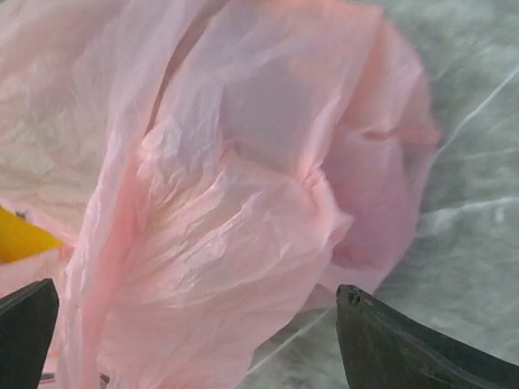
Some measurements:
how much further forward from fingertips to the bag @ 209,192
6.5 cm.
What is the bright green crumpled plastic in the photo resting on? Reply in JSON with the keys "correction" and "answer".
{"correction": "The crumpled plastic is pink, not bright green.", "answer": "a grey surface with lighter streaks"}
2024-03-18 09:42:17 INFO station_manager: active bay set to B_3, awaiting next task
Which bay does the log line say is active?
B_3
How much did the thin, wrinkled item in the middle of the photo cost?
Can't tell from the photo.
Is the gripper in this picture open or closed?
The gripper is open.
